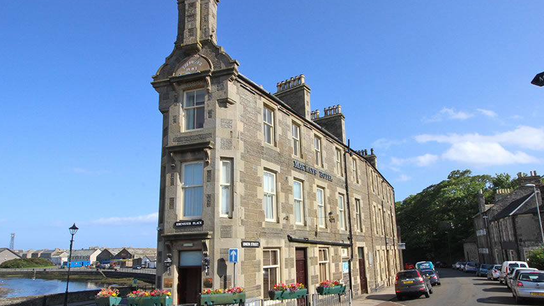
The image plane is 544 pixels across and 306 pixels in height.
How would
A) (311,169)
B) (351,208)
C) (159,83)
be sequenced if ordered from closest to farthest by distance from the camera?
(159,83), (311,169), (351,208)

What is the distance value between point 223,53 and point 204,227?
727cm

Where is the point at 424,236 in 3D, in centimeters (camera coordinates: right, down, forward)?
(2995, 1650, 7053)

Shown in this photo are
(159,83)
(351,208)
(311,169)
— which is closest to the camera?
(159,83)

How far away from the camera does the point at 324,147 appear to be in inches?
906

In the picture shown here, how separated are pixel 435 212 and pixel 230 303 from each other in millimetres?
64705

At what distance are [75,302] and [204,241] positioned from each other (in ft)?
62.7

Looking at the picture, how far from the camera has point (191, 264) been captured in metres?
14.3

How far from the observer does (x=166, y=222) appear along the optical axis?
48.8 feet

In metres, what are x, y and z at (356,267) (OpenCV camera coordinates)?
(5.70, 7.72, 24.31)

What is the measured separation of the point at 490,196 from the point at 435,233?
12229mm

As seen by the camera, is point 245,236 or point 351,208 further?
point 351,208

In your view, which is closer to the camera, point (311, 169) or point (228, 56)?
point (228, 56)

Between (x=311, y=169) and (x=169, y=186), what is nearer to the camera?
(x=169, y=186)

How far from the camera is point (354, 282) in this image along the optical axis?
23.5m

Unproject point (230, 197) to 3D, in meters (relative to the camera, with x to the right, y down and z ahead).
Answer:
(-1.67, 1.81, 14.86)

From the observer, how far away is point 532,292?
15.8 metres

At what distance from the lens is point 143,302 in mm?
11618

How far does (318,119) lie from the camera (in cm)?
2876

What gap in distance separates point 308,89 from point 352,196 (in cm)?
827

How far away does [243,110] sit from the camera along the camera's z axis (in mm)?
16259

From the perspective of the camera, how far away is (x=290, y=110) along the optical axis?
780 inches

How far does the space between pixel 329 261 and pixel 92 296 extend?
20290 mm
